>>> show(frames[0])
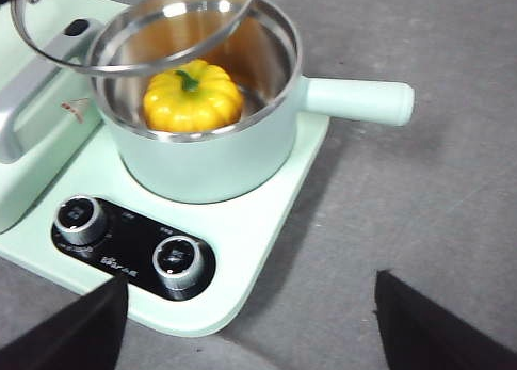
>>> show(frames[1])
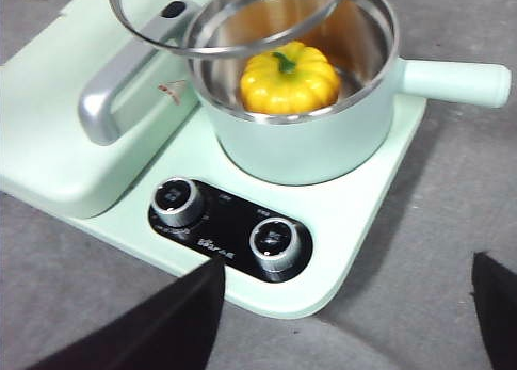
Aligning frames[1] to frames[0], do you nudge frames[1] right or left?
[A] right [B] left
[B] left
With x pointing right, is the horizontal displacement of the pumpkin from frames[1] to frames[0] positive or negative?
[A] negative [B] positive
[A] negative
